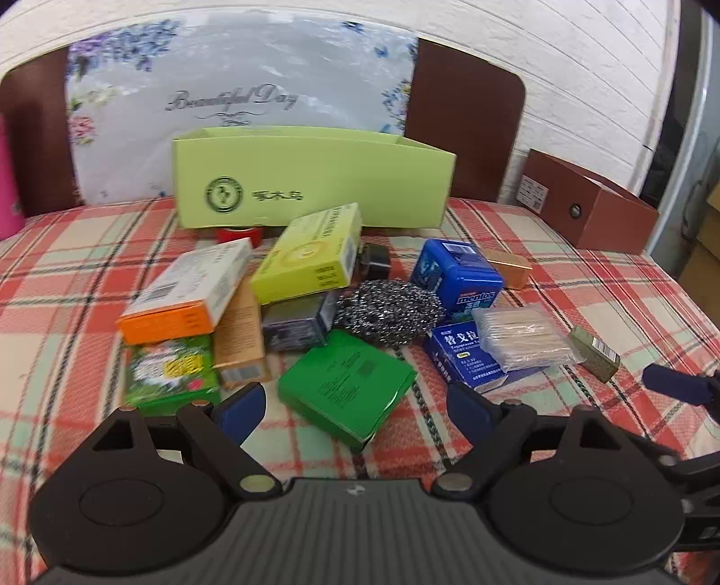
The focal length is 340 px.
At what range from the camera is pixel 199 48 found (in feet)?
0.943

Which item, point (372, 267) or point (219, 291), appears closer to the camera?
point (219, 291)

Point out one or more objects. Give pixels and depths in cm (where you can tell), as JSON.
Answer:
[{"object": "flat green box", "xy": [347, 387], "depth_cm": 18.7}, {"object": "flat blue carton", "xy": [464, 360], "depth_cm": 21.7}, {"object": "coiled steel wire scourer", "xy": [389, 311]}, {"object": "open pale green cardboard box", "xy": [311, 178], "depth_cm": 29.2}, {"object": "yellow-green carton", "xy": [311, 257], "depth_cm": 22.7}]

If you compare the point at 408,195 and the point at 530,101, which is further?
the point at 530,101

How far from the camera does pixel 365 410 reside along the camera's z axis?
17.7cm

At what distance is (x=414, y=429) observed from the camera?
191 mm

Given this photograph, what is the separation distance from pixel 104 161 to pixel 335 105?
33.2 cm

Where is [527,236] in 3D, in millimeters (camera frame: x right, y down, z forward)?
(251, -99, 437)

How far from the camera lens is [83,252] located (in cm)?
26.7

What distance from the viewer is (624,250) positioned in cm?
49.2

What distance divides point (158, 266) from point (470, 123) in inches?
18.53

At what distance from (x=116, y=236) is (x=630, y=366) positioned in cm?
57.9

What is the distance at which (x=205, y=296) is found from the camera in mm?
173

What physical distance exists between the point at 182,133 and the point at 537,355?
0.466m

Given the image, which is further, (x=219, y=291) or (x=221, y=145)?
(x=221, y=145)

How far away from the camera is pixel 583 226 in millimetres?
422

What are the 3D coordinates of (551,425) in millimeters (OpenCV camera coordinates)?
(57, 35, 80)

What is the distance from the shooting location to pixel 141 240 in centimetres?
29.6
